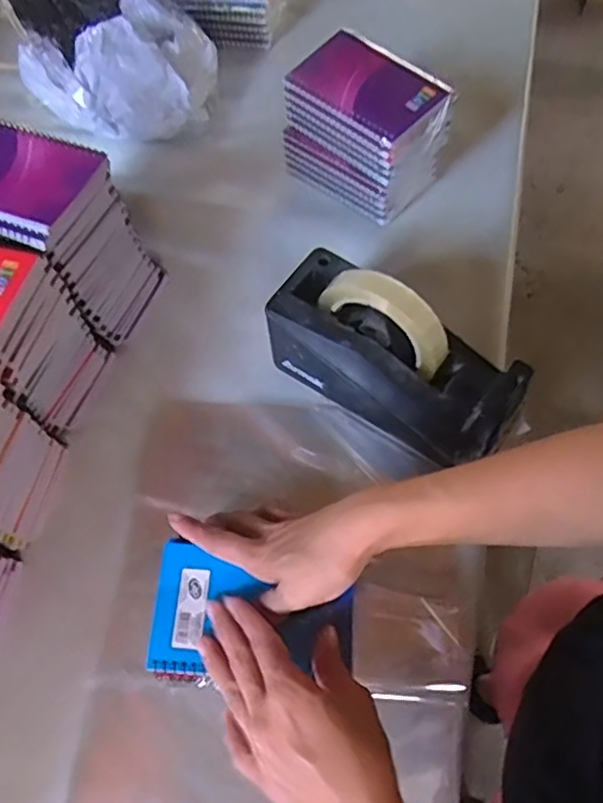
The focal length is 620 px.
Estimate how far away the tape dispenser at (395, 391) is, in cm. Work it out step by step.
Edge pixels: (271, 296), (508, 433)
Real span ≈ 21.5 cm
Span in the image = √((508 - 271)² + (433 - 296)²) = 274 px
Distance = focal length · real span / span in the image = 620 · 21.5 / 274 = 48.6 cm
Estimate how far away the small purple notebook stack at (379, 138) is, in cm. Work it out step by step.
Edge pixels: (283, 79), (436, 167)
Real span ≈ 17.1 cm
Span in the image = √((436 - 283)² + (167 - 79)²) = 177 px
Distance = focal length · real span / span in the image = 620 · 17.1 / 177 = 59.9 cm
